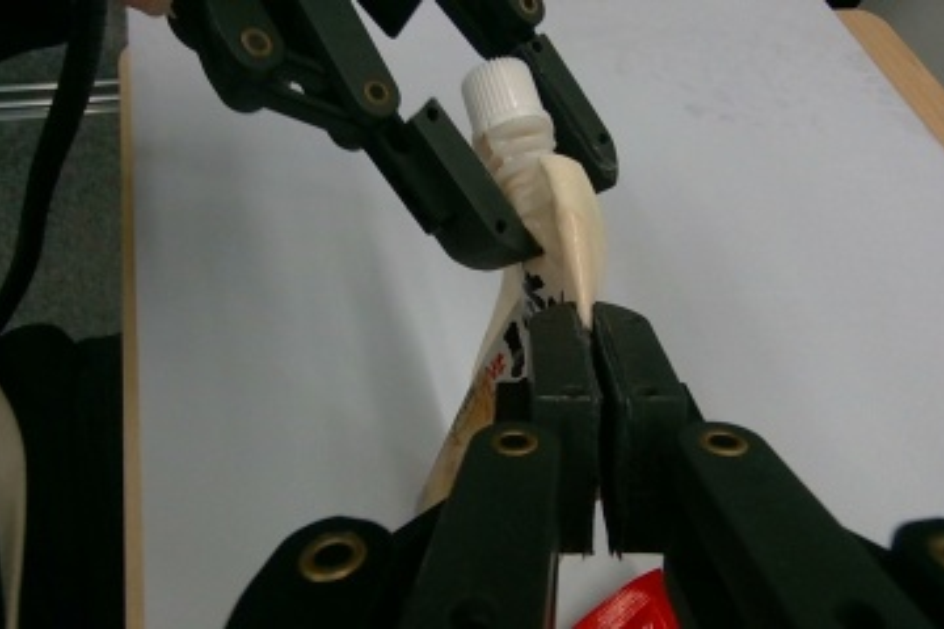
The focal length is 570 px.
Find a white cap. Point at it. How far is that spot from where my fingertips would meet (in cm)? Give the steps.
Where the fingertips would meet: pixel (579, 347), depth ~ 11.2 cm
White cap: pixel (499, 85), depth ~ 10.8 cm
Ahead = object depth - fingertip depth = 10.8 - 11.2 = -0.4 cm
Right of the fingertips ~ -1.5 cm
Down from the fingertips ~ -5.0 cm
Total distance = sqrt(ahead**2 + right**2 + down**2) = sqrt((-0.4)**2 + (-1.5)**2 + (-5.0)**2) = 5.2 cm
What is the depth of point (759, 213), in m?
0.336
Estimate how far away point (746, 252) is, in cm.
31.8
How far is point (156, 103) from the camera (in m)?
0.293
